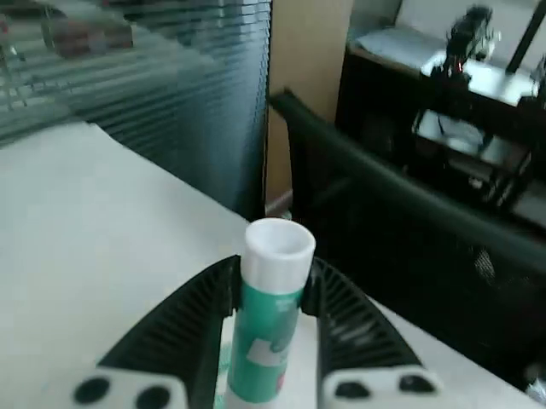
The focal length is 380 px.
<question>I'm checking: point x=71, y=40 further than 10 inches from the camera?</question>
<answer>Yep</answer>
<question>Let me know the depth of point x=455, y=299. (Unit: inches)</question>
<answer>Roughly 20.8 inches from the viewpoint.</answer>
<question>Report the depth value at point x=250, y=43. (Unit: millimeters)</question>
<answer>About 1039 millimeters.</answer>
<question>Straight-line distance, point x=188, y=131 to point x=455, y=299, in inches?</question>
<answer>~29.8 inches</answer>
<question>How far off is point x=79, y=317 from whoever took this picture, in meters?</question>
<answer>0.425 meters, roughly.</answer>
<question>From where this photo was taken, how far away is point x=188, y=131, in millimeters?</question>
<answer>It's roughly 1012 millimeters from the lens.</answer>
